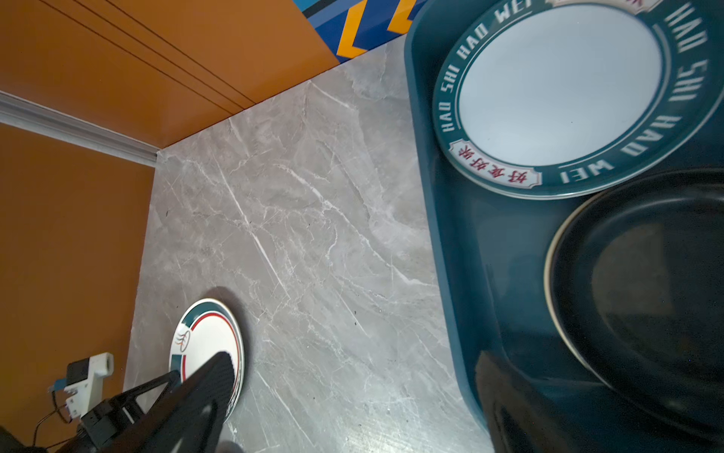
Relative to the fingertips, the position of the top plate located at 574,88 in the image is higher.
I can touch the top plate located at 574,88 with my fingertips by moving 17cm right, 9cm up and 16cm forward.
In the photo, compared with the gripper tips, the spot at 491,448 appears lower.
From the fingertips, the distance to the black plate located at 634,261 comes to 21cm.
